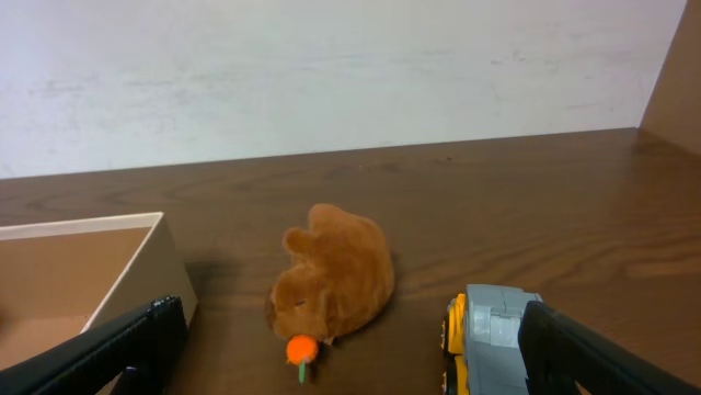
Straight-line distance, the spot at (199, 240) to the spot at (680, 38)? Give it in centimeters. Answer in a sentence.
The segment joining the spot at (199, 240) and the spot at (680, 38) has a length of 77.1 centimetres.
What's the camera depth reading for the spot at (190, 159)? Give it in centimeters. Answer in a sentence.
From where the picture was taken, the spot at (190, 159) is about 61.3 centimetres away.
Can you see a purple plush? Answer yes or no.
no
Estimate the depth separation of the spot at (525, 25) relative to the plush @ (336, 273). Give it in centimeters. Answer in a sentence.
With the plush @ (336, 273) set to zero depth, the spot at (525, 25) sits at 27.7 centimetres.
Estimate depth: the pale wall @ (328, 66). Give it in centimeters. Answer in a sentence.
From the viewpoint of this photo, the pale wall @ (328, 66) is 55.0 centimetres away.
